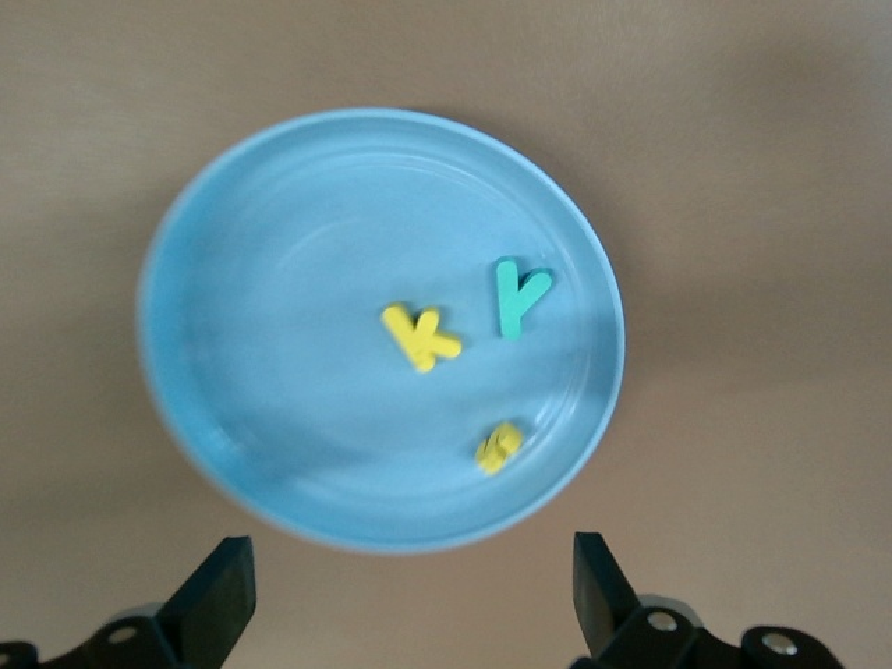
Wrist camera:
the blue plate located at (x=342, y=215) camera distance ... 217mm
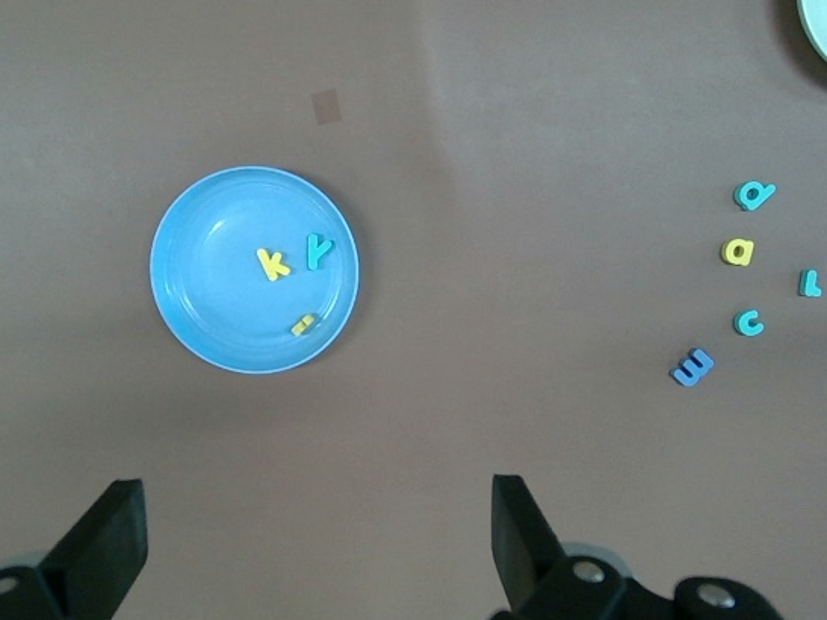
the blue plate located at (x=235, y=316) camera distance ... 575mm
